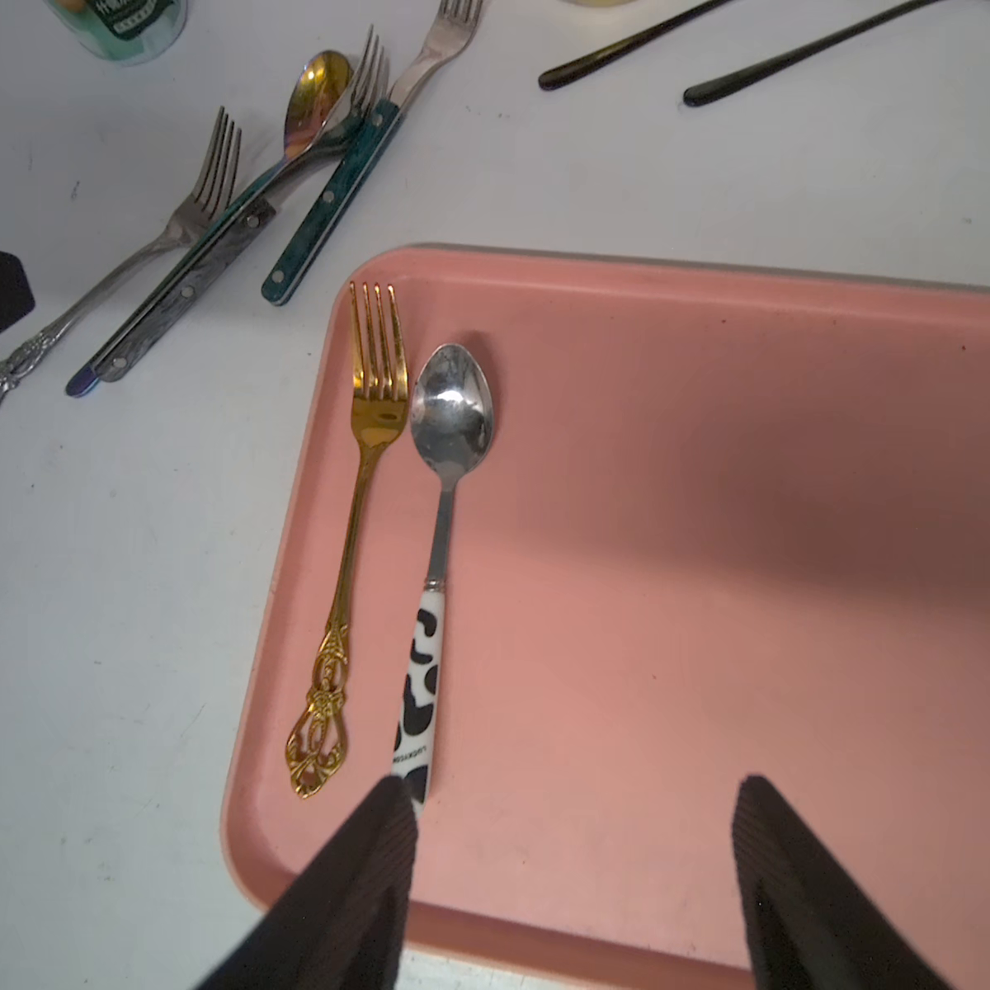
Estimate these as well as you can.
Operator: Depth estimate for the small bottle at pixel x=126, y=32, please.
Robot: 303 mm.
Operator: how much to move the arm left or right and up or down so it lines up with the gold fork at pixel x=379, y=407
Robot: Left 91 mm; up 4 mm.
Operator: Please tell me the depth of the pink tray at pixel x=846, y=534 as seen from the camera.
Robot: 236 mm.
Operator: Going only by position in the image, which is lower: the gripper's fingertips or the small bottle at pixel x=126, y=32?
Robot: The gripper's fingertips.
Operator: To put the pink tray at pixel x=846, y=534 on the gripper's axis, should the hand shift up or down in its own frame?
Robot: Down.
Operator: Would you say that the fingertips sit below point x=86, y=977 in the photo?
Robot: No.
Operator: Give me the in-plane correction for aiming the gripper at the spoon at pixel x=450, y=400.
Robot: Left 54 mm; up 12 mm.
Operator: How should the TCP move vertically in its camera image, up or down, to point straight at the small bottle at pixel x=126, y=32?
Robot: Up.
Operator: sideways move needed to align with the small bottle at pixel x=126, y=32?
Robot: Left 246 mm.
